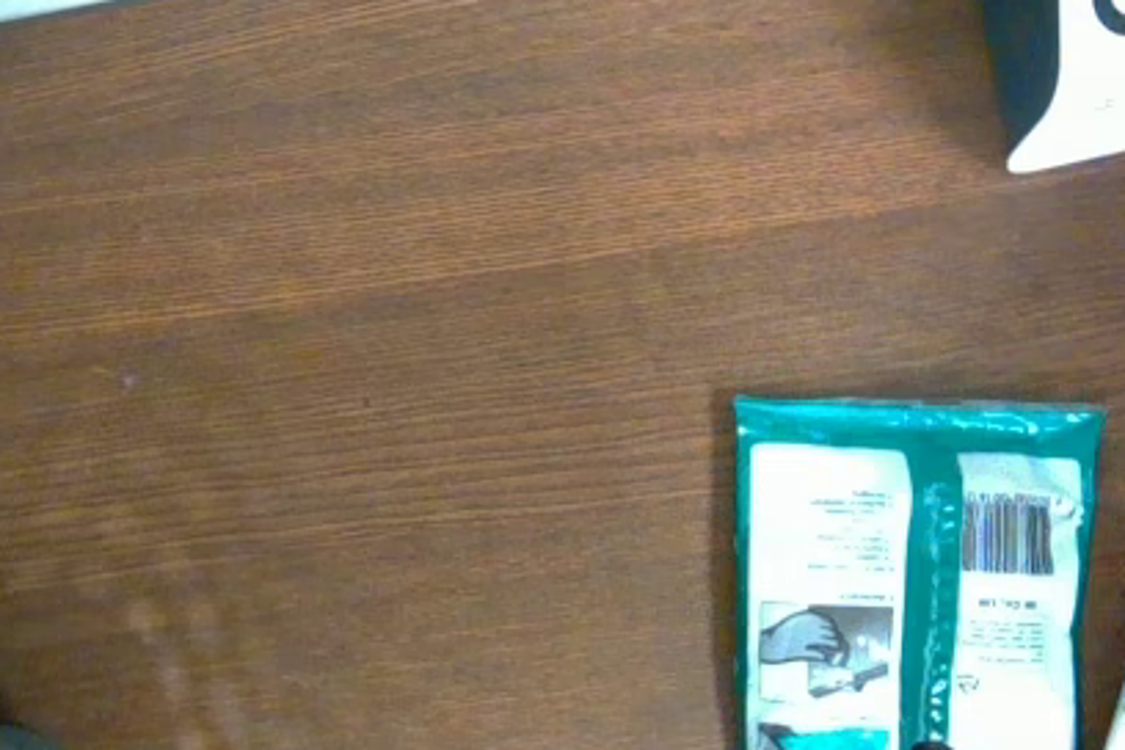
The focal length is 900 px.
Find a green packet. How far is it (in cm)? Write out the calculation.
Pixel: (916, 505)
Edge pixels: (737, 687), (1076, 697)
Apparent span = sqrt((1076 - 737)^2 + (697 - 687)^2) = 339 px
Real span ≈ 13.0 cm
Distance = focal length * real span / apparent span = 900 * 13.0 / 339 = 34.5 cm
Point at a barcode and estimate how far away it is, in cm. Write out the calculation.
Pixel: (1002, 514)
Edge pixels: (963, 534), (1049, 534)
Apparent span = 1049 - 963 = 86 px
Real span ≈ 3.3 cm
Distance = focal length * real span / apparent span = 900 * 3.3 / 86 = 34.5 cm
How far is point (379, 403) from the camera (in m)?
0.38
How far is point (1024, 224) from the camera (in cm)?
36.6
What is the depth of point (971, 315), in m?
0.37
